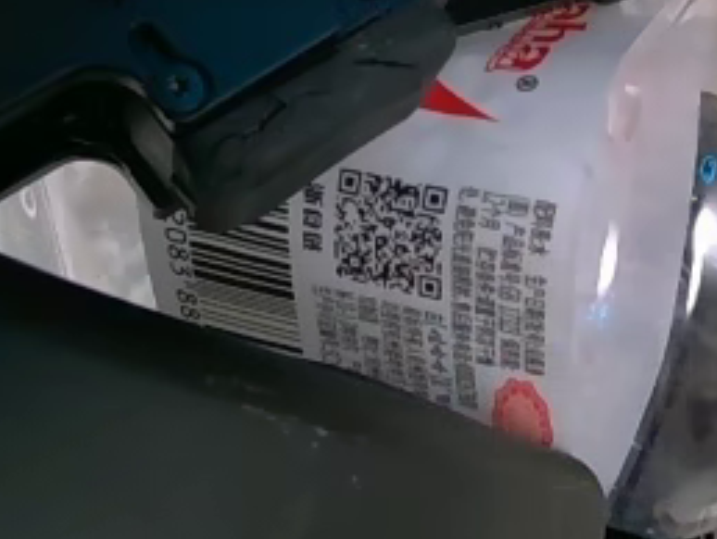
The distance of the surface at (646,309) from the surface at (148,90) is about 4.6 cm.
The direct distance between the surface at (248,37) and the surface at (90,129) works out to 1.4 cm.
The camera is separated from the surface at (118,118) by 8.2 cm.
